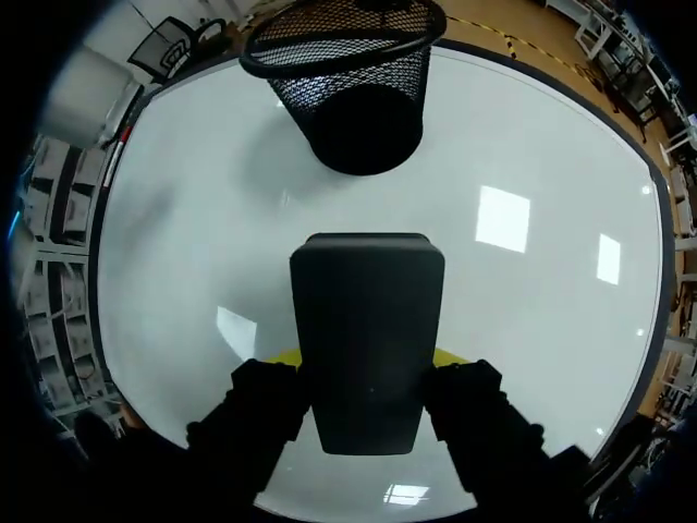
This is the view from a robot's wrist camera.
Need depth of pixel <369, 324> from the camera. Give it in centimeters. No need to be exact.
8 centimeters

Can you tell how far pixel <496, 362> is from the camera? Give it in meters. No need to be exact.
0.13 meters

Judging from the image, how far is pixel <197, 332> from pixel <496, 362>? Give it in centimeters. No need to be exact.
24 centimeters

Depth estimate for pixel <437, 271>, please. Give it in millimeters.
74 millimeters

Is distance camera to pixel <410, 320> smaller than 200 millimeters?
yes

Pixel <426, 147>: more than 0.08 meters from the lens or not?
yes

